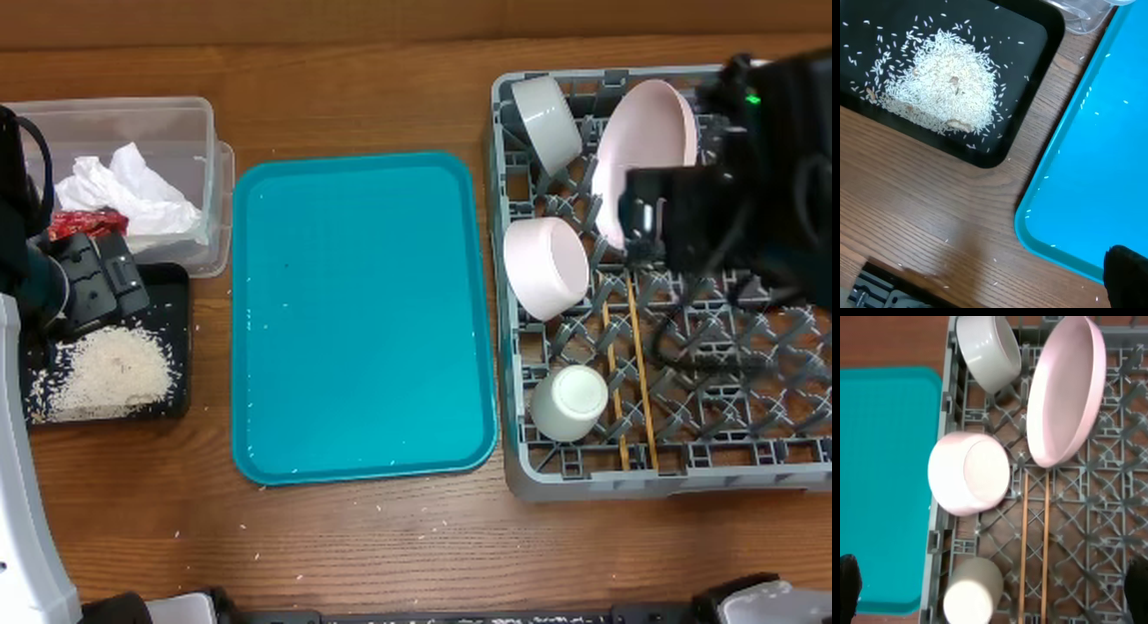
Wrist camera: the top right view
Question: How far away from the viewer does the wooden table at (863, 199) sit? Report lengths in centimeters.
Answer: Maybe 37.2 centimeters.

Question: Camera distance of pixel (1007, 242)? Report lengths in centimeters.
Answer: Somewhere near 38.6 centimeters.

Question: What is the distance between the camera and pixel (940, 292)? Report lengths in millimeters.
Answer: 400 millimeters from the camera.

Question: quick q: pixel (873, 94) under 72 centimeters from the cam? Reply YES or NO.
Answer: YES

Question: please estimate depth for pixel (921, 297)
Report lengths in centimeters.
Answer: 38.7 centimeters, roughly.

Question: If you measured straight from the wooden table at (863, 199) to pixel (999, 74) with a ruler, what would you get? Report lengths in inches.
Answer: Close to 9.5 inches.

